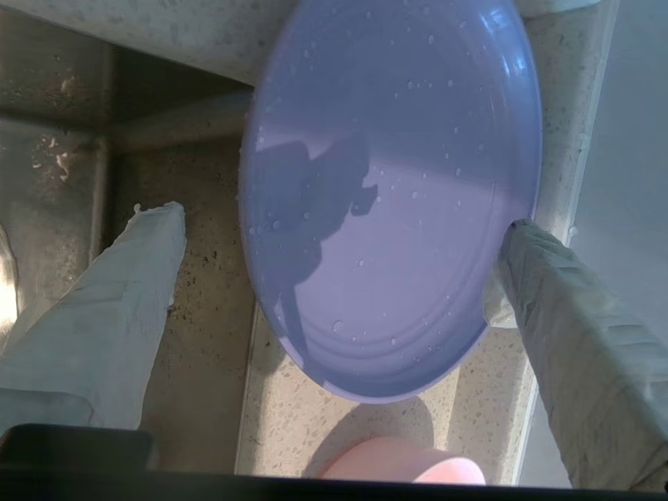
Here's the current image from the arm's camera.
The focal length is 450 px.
Q1. depth from camera for pixel column 161, row 46
Use a full sentence.
A1. The camera sees pixel column 161, row 46 at a depth of 15 cm.

Q2. Range to the cream counter @ column 284, row 424? Use a full sentence.
A2. The depth of the cream counter @ column 284, row 424 is 21 cm.

Q3. What's the distance from my viewpoint to the pale pink bowl @ column 403, row 467? Use a full sentence.
A3. The z-distance from the camera to the pale pink bowl @ column 403, row 467 is 22 cm.

Q4. distance camera the lavender plate @ column 390, row 209
Use a full sentence.
A4. The lavender plate @ column 390, row 209 sits 22 cm from the camera.

Q5. What's the range from the camera to pixel column 553, row 86? Use a full sentence.
A5. From where the picture was taken, pixel column 553, row 86 is about 27 cm away.

Q6. What is the distance between the pale pink bowl @ column 403, row 467 and pixel column 379, row 358, measured point to point? Use a full sentence.
A6. In the real scene, the pale pink bowl @ column 403, row 467 and pixel column 379, row 358 are separated by 5 cm, point to point.

Q7. depth of pixel column 438, row 263
Use a full sentence.
A7. Looking through the camera, pixel column 438, row 263 is about 25 cm away.

Q8. How far is pixel column 379, row 358 from where the picture was taken? Use a full sentence.
A8. The camera is separated from pixel column 379, row 358 by 22 cm.

